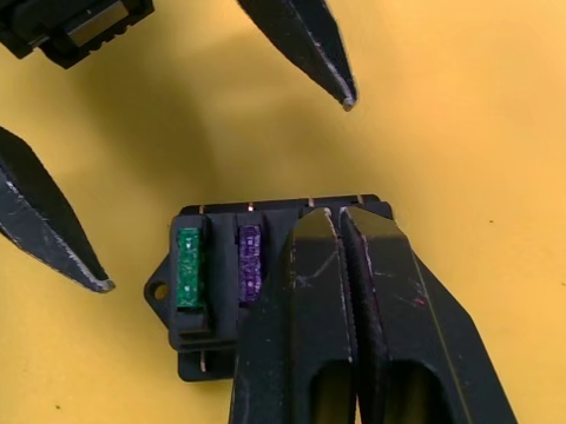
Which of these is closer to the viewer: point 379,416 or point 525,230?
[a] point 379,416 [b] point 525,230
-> [a]
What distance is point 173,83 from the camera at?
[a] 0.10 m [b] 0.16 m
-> [b]
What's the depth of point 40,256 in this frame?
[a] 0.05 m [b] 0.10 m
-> [b]
